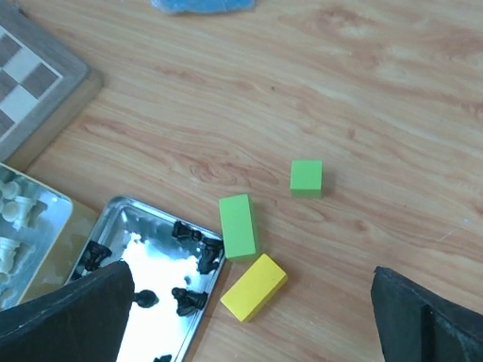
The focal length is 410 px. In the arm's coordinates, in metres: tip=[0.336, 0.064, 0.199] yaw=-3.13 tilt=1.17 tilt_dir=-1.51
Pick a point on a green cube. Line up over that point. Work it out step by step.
Green cube: pixel (305, 169)
Spot straight below the gripper: (288, 310)
Offset right in the image ~ 0.018 m
Offset up in the image ~ 0.110 m
Image right, in the arm's axes = (cos(yaw), sin(yaw)) = (cos(-3.13), sin(-3.13)) = (-1.000, -0.012)
Image up, in the arm's axes = (-sin(yaw), cos(yaw)) = (0.012, -1.000)
Move = offset right * image right + offset up * image up = 0.018 * (-1.000, -0.012) + 0.110 * (0.012, -1.000) = (-0.017, -0.110) m
New position = tip + move = (0.336, 0.064) + (-0.017, -0.110) = (0.319, -0.046) m
Distance to move = sqrt((-0.017)**2 + (-0.110)**2) = 0.111 m
Lined up already (within 0.02 m)? 0.111 >= 0.02, so no
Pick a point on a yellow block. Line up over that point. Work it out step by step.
Yellow block: pixel (263, 278)
Spot straight below the gripper: (288, 310)
Offset right in the image ~ -0.017 m
Offset up in the image ~ 0.022 m
Image right, in the arm's axes = (cos(yaw), sin(yaw)) = (cos(-3.13), sin(-3.13)) = (-1.000, -0.012)
Image up, in the arm's axes = (-sin(yaw), cos(yaw)) = (0.012, -1.000)
Move = offset right * image right + offset up * image up = -0.017 * (-1.000, -0.012) + 0.022 * (0.012, -1.000) = (0.017, -0.022) m
New position = tip + move = (0.336, 0.064) + (0.017, -0.022) = (0.353, 0.042) m
Distance to move = sqrt(0.017**2 + (-0.022)**2) = 0.028 m
Lined up already (within 0.02 m)? 0.028 >= 0.02, so no
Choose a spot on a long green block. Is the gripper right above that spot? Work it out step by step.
Long green block: pixel (239, 228)
Spot straight below the gripper: (288, 310)
Offset right in the image ~ -0.036 m
Offset up in the image ~ 0.062 m
Image right, in the arm's axes = (cos(yaw), sin(yaw)) = (cos(-3.13), sin(-3.13)) = (-1.000, -0.012)
Image up, in the arm's axes = (-sin(yaw), cos(yaw)) = (0.012, -1.000)
Move = offset right * image right + offset up * image up = -0.036 * (-1.000, -0.012) + 0.062 * (0.012, -1.000) = (0.037, -0.062) m
New position = tip + move = (0.336, 0.064) + (0.037, -0.062) = (0.373, 0.002) m
Distance to move = sqrt(0.037**2 + (-0.062)**2) = 0.072 m
Lined up (within 0.02 m)? 0.072 >= 0.02, so no
